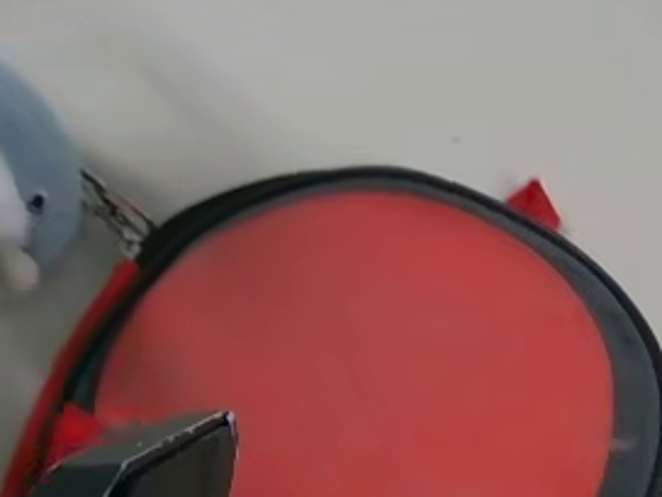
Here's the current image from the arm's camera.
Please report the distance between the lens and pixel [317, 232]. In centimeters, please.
Depth: 29.9 cm.
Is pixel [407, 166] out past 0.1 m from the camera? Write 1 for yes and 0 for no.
1
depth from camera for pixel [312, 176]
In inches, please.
Around 12.4 in.
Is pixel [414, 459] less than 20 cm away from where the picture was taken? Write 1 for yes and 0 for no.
0
